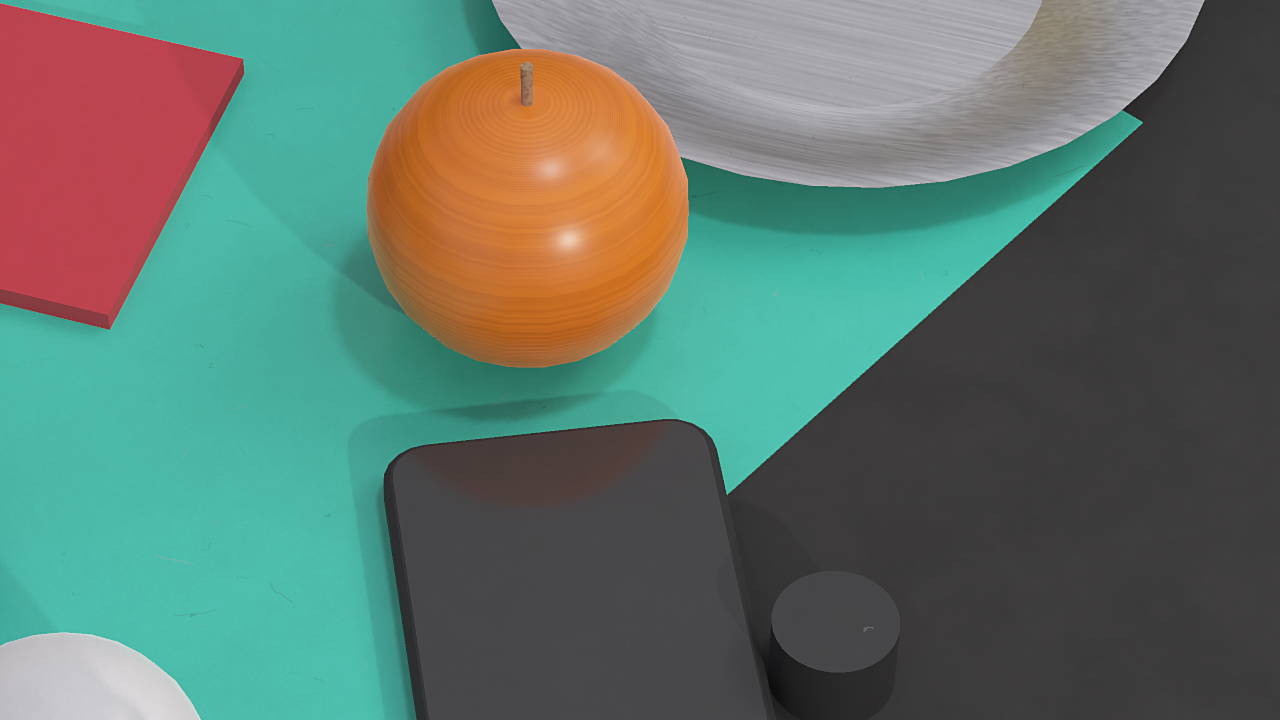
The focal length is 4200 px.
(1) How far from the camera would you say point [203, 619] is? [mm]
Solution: 842 mm.
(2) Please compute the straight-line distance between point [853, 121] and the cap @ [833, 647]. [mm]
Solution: 154 mm.
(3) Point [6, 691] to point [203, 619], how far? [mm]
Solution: 87 mm.
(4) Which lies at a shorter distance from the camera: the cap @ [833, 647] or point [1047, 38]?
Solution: The cap @ [833, 647].
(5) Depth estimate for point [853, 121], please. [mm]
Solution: 927 mm.
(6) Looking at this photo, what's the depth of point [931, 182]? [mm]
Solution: 903 mm.
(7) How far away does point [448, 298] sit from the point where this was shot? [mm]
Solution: 854 mm.
